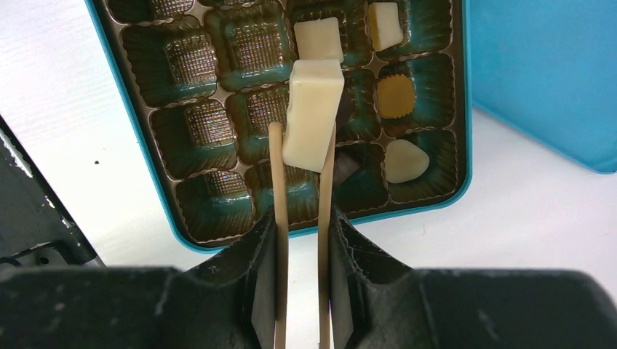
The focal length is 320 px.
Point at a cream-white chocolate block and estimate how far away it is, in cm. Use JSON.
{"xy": [316, 79], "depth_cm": 9.6}
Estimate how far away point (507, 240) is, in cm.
27.2
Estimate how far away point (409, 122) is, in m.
0.20
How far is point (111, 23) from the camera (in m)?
0.15
